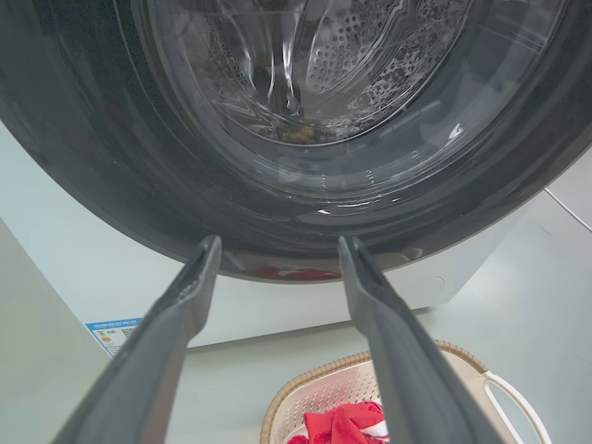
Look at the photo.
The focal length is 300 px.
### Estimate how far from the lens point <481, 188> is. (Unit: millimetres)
308mm.

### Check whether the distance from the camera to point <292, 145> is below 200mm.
No.

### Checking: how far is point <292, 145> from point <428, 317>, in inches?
20.0in.

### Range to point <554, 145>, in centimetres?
28.2cm.

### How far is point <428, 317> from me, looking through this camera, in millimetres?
624mm.

